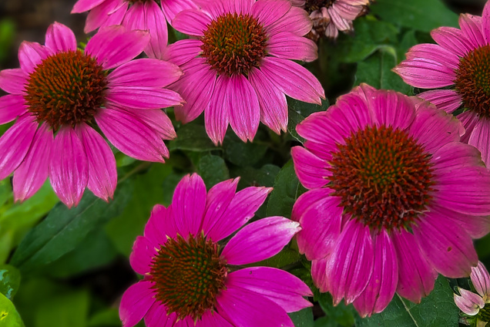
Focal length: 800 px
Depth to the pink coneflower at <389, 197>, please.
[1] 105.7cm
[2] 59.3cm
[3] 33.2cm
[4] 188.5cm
[3]
